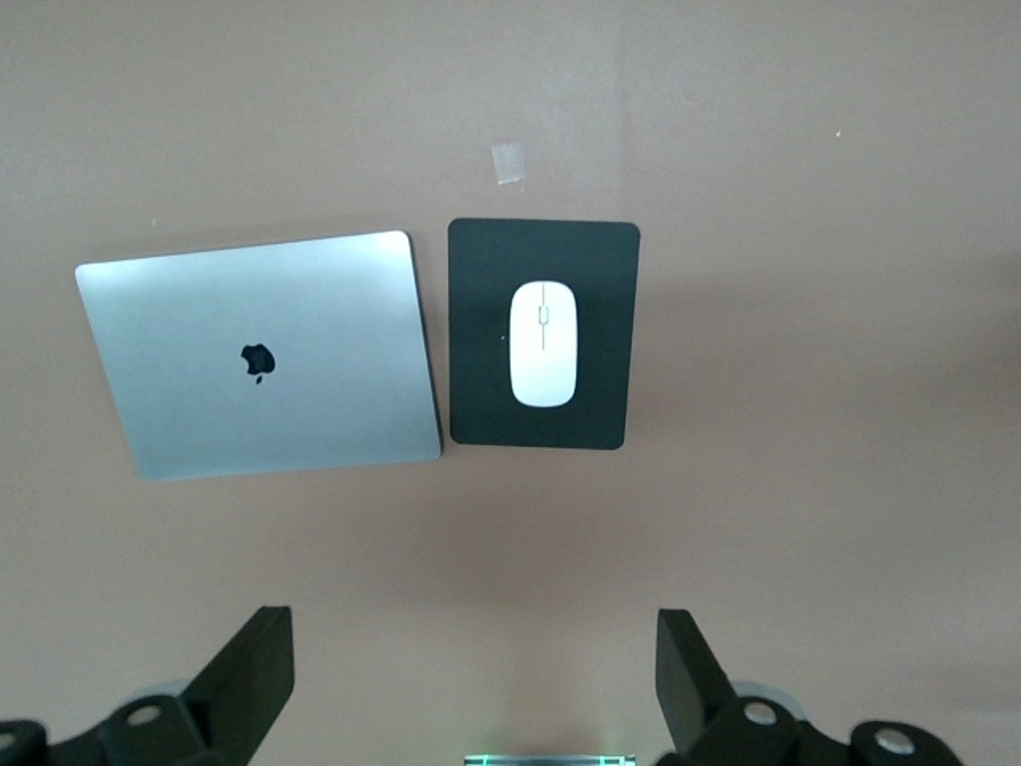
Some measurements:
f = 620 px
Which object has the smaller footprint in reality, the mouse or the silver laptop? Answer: mouse
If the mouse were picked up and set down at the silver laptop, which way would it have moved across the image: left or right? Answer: left
